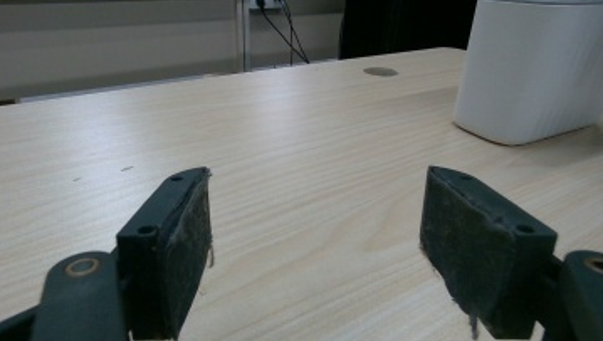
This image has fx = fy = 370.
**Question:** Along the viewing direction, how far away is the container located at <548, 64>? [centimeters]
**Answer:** 27.6 centimetres

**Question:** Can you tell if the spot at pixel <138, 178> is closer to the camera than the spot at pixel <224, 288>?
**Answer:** No

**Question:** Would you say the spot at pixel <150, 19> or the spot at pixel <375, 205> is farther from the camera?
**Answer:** The spot at pixel <150, 19>

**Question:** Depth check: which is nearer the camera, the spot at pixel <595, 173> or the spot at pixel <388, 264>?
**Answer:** The spot at pixel <388, 264>

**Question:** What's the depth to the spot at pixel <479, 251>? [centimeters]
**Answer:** 7.7 centimetres

